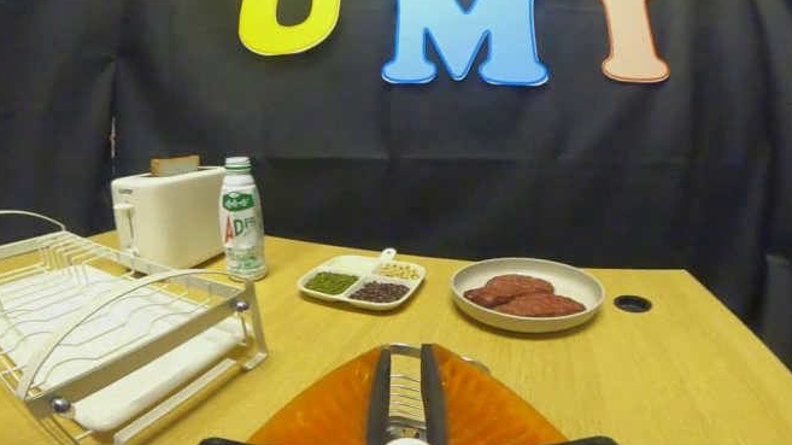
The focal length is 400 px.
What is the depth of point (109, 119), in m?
0.834
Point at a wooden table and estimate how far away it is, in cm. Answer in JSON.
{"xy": [690, 396], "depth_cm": 22.3}
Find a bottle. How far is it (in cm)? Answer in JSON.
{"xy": [242, 217], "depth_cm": 49.9}
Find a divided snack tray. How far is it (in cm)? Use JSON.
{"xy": [362, 281], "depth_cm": 50.9}
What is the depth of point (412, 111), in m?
0.764
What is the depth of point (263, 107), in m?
0.798
